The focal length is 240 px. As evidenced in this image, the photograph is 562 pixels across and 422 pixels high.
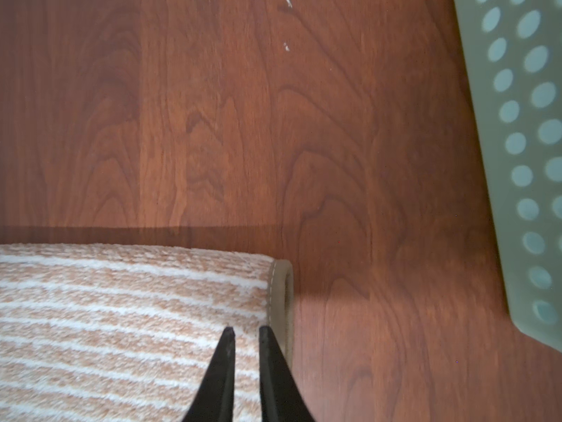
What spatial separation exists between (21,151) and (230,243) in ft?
0.568

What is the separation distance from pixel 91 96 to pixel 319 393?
241 millimetres

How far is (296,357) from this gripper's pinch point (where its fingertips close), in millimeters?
61

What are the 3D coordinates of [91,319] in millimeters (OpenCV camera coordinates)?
(-122, 65, 138)

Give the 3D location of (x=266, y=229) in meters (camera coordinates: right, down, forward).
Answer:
(-0.011, 0.011, 0.150)

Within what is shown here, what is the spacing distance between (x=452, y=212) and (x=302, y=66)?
0.123m

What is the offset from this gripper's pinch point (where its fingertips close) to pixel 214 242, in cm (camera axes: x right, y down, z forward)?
(-3.3, -3.1, 5.4)

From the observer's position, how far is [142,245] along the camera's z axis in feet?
0.482

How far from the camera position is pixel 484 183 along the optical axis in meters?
0.150

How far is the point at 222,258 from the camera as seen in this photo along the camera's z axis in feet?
0.454

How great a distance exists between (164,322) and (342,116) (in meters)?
0.161

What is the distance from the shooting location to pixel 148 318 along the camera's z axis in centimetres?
13.5

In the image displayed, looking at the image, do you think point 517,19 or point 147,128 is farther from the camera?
point 147,128

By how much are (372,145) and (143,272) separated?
0.522 feet

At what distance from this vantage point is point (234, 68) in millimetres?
158

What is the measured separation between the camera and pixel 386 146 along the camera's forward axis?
0.501 ft

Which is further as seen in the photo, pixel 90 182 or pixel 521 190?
pixel 90 182

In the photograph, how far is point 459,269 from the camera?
0.483 ft

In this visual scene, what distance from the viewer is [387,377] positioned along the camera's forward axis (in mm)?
144

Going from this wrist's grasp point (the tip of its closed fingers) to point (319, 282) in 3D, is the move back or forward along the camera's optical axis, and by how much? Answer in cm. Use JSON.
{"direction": "forward", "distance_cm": 5.2}

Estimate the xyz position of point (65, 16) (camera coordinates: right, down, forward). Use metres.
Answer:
(-0.167, -0.141, 0.163)

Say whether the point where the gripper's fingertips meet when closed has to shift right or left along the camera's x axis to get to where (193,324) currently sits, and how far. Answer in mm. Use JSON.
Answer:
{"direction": "left", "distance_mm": 40}

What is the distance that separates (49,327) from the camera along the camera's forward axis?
0.457 feet

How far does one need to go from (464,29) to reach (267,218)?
141 millimetres
